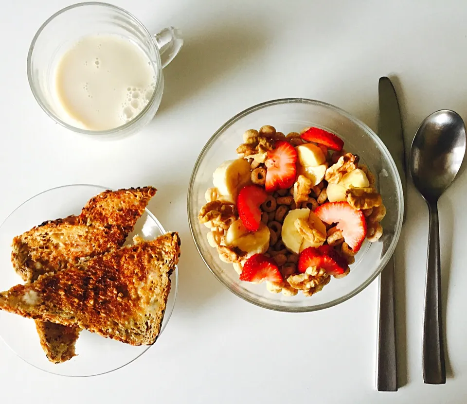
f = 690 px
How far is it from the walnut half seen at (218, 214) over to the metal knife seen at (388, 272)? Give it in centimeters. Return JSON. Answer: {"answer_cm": 13.7}
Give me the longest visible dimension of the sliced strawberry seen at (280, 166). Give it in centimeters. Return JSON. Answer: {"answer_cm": 3.4}
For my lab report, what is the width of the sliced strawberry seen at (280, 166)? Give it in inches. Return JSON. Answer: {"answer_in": 0.9}
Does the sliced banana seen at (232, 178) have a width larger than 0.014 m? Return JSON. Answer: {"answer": true}
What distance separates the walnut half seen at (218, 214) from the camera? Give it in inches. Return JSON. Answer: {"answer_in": 18.0}
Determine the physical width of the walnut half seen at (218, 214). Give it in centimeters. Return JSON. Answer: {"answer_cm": 1.8}
